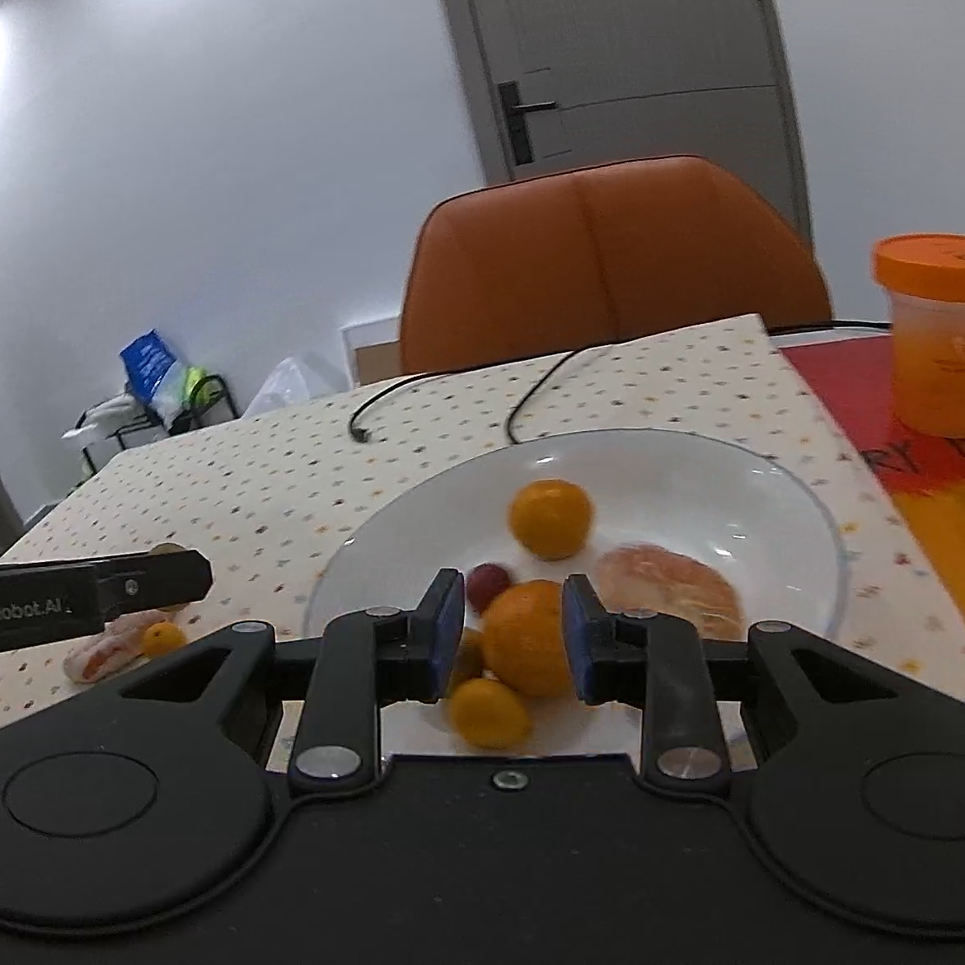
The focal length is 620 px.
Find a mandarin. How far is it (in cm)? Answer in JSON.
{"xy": [549, 518], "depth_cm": 27.0}
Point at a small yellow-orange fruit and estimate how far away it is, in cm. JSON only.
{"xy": [487, 712], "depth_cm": 18.9}
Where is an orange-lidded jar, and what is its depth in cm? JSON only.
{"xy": [951, 339], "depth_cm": 27.5}
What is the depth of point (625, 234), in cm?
67.0
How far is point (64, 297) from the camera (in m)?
1.835
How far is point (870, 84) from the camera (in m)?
0.956
